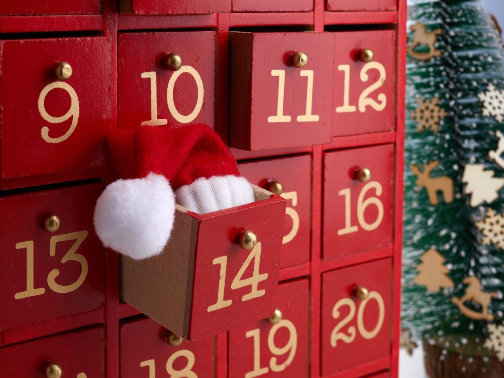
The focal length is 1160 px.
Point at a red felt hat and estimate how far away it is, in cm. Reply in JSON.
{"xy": [159, 181], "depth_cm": 47.6}
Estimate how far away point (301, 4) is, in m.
0.551
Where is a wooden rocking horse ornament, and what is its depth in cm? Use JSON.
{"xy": [476, 298], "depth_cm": 75.5}
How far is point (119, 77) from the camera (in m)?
0.500
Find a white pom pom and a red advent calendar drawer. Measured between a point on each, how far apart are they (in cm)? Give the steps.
White pom pom: pixel (135, 216), depth: about 46.6 cm
Red advent calendar drawer: pixel (211, 269), depth: about 48.5 cm
Gap across the image: about 3.7 cm
Depth gap = 48.5 - 46.6 = 1.9 cm
Straight-line distance = sqrt(gap across the image^2 + depth gap^2) = sqrt(3.7^2 + 1.9^2) = 4.2 cm
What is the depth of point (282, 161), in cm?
56.0
